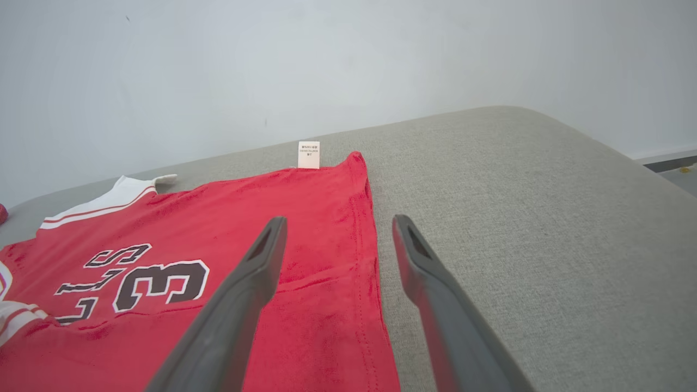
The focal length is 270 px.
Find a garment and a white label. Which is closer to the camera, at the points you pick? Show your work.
Garment: pixel (110, 282), depth ≈ 23.8 cm
White label: pixel (308, 147), depth ≈ 31.7 cm
Comparison: 23.8 < 31.7
Closer: garment
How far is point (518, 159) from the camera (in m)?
0.292
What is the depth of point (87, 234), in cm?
30.5
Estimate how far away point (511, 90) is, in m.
0.572
